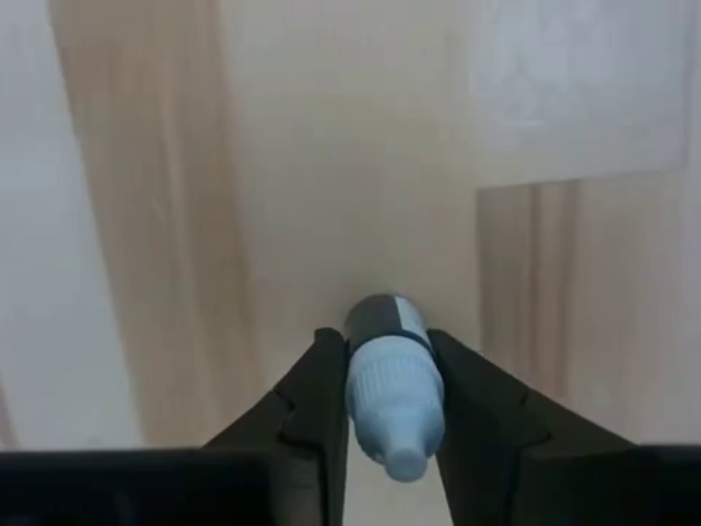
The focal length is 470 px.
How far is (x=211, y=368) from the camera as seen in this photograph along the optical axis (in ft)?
0.400

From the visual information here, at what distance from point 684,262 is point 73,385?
0.155 meters

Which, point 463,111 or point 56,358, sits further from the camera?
point 56,358

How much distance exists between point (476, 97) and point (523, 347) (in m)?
0.059

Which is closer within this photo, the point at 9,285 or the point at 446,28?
the point at 446,28

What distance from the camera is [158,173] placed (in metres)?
0.111

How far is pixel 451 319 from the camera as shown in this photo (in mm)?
113

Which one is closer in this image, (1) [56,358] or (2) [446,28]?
(2) [446,28]

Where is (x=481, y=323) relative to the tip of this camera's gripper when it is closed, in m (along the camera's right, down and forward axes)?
(0.023, -0.005, 0.004)

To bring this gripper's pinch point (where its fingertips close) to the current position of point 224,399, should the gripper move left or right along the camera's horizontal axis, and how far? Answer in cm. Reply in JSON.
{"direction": "left", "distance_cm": 4.1}

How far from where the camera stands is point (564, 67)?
99 millimetres

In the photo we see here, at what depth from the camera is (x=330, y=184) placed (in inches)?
4.27

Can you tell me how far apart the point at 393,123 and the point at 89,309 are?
3.54 inches

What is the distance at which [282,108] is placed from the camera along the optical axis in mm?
106

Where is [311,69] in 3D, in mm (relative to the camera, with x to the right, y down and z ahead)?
(-8, -42, 103)

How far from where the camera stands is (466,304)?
0.369 feet

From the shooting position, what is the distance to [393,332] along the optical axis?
0.091 metres

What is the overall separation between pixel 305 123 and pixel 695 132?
8.2 centimetres

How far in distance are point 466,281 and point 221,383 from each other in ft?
0.221

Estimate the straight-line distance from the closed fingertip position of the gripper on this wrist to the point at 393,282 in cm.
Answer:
1.5

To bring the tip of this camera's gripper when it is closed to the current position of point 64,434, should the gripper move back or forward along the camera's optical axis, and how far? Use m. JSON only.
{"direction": "forward", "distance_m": 0.021}

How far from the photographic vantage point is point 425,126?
0.341 ft

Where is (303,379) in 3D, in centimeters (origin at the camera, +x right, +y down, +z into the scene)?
(-0.8, 1.9, 7.8)

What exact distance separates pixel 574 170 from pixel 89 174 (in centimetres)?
11.2

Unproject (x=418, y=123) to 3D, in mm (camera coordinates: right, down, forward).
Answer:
(15, -30, 104)
